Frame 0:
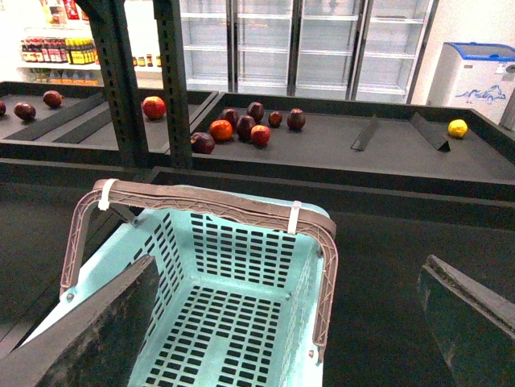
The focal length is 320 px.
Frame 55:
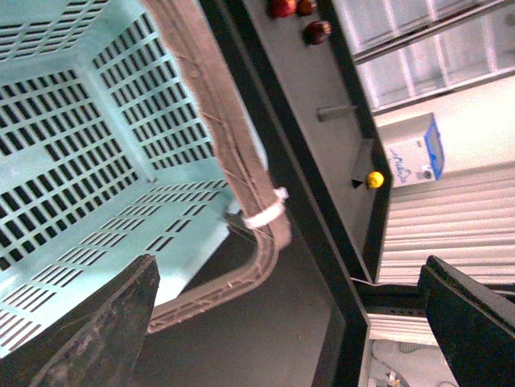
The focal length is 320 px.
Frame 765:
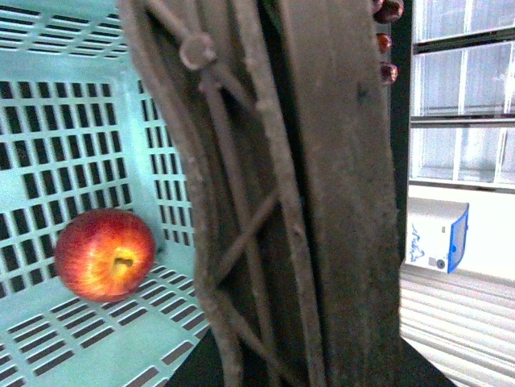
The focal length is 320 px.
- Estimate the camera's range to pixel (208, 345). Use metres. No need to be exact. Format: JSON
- {"estimate_m": 0.06}
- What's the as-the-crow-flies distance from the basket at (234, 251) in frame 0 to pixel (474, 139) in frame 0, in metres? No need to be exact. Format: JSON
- {"estimate_m": 1.25}
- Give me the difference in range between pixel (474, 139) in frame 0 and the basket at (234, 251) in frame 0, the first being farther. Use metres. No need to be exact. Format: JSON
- {"estimate_m": 0.74}
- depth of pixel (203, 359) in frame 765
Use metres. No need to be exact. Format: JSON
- {"estimate_m": 0.06}
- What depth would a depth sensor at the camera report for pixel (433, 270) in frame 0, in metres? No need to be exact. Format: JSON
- {"estimate_m": 0.09}
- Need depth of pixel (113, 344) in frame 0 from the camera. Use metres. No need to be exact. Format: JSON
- {"estimate_m": 0.08}
